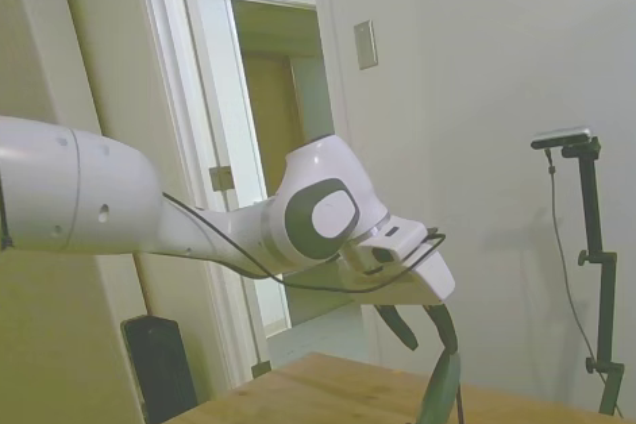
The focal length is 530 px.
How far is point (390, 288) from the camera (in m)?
0.741
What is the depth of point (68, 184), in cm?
42.4
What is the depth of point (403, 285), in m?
0.717
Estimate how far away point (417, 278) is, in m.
0.684
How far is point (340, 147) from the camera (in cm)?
66.3
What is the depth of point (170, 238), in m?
0.593
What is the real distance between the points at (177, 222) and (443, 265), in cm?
32.6
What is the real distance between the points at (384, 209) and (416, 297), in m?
0.125
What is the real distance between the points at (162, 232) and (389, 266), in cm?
27.4
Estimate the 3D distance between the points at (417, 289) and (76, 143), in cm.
41.3
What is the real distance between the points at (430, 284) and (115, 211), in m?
0.365
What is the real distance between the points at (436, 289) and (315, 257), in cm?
16.3
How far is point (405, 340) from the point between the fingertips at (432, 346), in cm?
4.5
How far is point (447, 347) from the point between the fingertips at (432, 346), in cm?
5.0
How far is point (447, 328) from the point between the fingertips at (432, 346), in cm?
6.5
